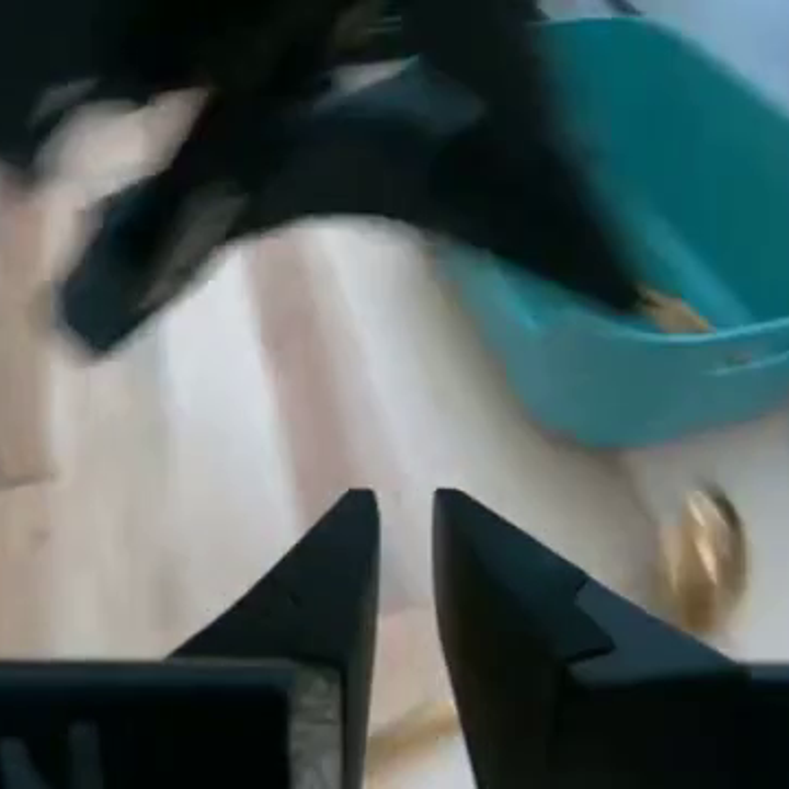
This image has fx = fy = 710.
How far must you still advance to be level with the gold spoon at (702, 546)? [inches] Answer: ~5.0 in
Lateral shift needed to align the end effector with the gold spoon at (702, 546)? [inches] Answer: Right 4.7 in
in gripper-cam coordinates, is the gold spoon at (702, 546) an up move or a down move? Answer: Down
